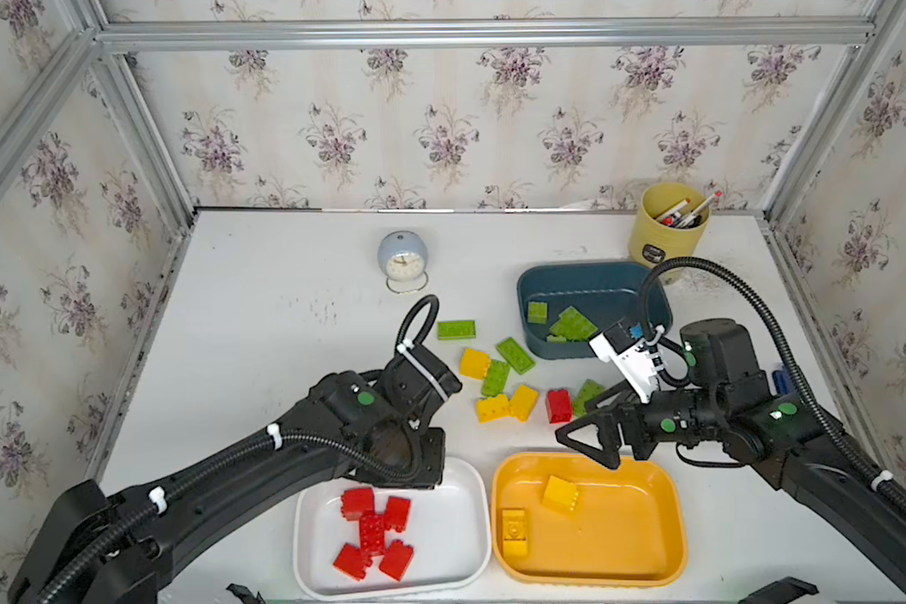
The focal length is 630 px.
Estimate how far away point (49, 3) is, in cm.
87.9
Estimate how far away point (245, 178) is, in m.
1.227
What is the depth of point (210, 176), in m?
1.219
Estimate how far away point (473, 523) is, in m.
0.841
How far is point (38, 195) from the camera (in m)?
0.859
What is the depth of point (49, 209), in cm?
88.7
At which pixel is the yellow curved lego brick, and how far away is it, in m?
(515, 516), 0.845 m
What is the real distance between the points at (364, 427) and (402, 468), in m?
0.157
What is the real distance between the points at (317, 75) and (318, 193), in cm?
23.9
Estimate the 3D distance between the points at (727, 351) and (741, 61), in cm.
66.2
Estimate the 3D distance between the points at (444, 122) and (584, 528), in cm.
72.9
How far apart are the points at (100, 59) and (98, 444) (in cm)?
59.3
